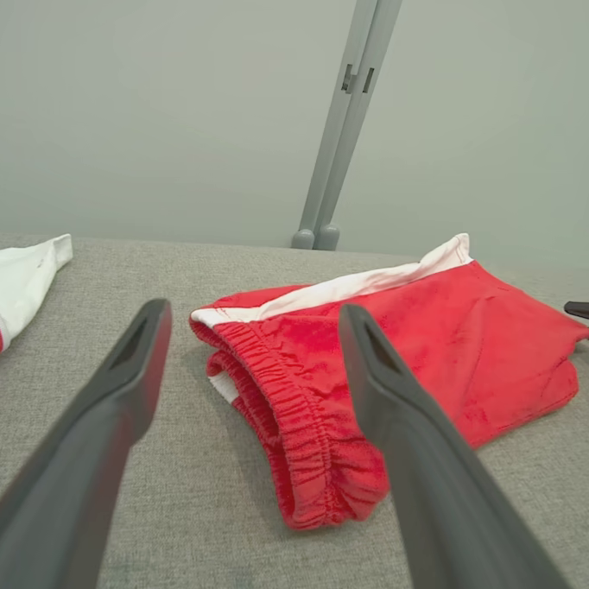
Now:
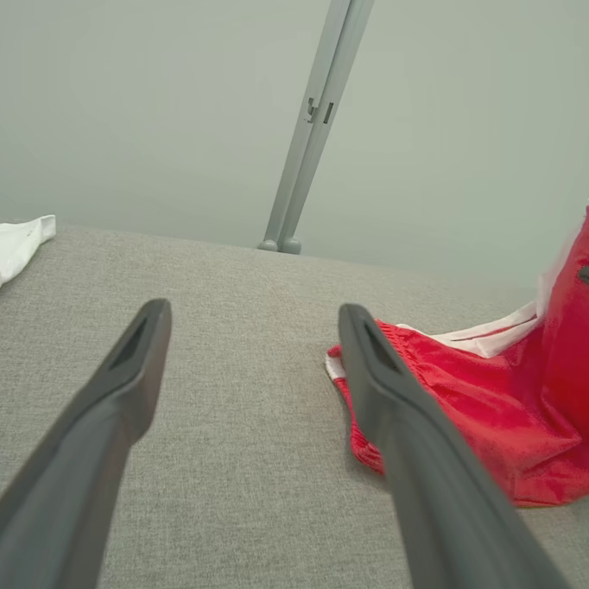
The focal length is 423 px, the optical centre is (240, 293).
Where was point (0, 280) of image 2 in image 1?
[7, 336]
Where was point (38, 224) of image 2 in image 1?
[50, 249]
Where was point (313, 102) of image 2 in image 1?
[351, 68]
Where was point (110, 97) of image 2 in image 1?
[120, 80]
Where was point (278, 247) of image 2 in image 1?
[315, 237]
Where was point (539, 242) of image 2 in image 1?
out of view
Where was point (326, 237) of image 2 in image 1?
[368, 221]
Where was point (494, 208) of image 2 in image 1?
[553, 176]
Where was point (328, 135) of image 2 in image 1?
[368, 105]
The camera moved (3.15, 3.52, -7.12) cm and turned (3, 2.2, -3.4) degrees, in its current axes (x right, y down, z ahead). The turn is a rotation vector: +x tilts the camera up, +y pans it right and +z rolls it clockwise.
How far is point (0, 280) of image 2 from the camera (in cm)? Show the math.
Same point in image 1: (7, 336)
Lens distortion: small
With the camera's turn undone = (7, 336) rotated by (-3, -2.2, 3.4) degrees = (-19, 345)
Shift in y = 345 - 280 = 65 px
Pixels from centre = 345 - 293 = 52 px
Depth = (focal length * move down - pixels from centre * move ahead) / shift = (423 * 3.52 - 52 * (-7.12)) / 65 = (1488.96 - (-370.24)) / 65 = 1859.2 / 65 = 28.6 cm
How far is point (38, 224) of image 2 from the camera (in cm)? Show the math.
Same point in image 1: (50, 249)
Lens distortion: small
With the camera's turn undone = (50, 249) rotated by (-3, -2.2, 3.4) degrees = (33, 259)
Shift in y = 259 - 224 = 35 px
Pixels from centre = 259 - 293 = -34 px
Depth = (focal length * move down - pixels from centre * move ahead) / shift = (423 * 3.52 - (-34) * (-7.12)) / 35 = (1488.96 - 242.08) / 35 = 1246.88 / 35 = 35.6 cm
